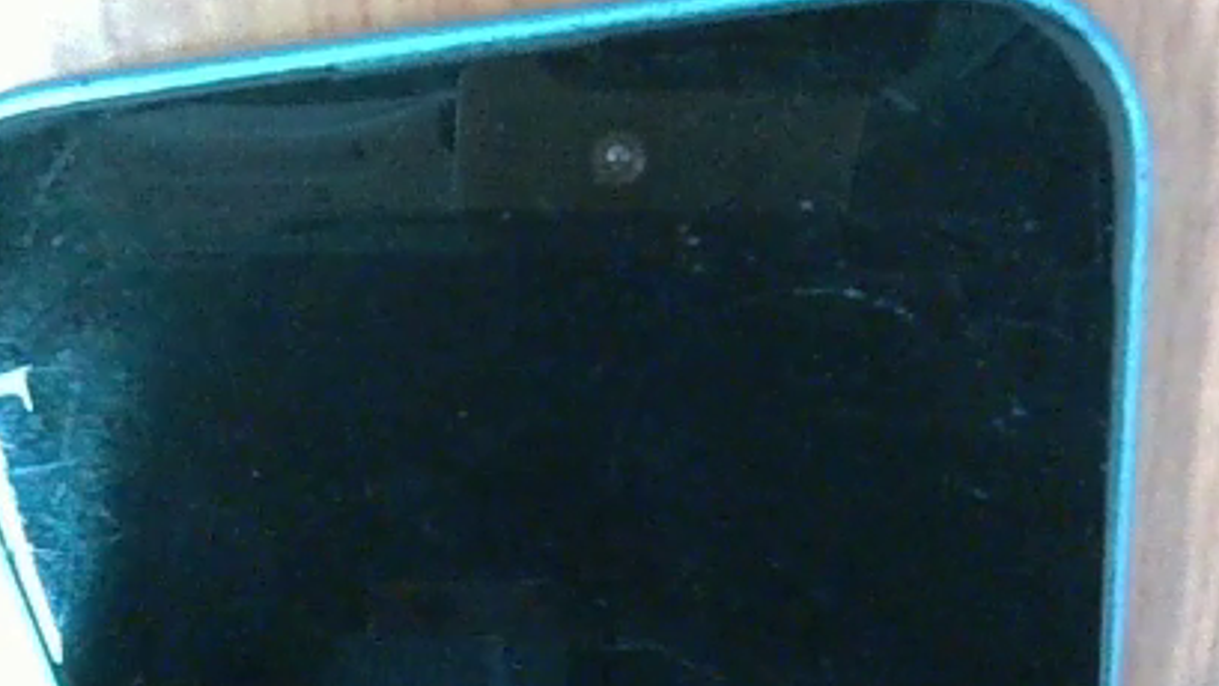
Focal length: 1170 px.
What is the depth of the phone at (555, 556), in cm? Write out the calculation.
Actual size: about 7.4 cm
Endpoints: (10, 556), (1125, 556)
Apparent size = 1125 - 10 = 1115 px
Distance from the camera = focal length * actual size / apparent size = 1170 * 7.4 / 1115 = 7.8 cm
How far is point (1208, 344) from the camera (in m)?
0.08
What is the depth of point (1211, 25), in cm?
7.0
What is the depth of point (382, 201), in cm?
6.7
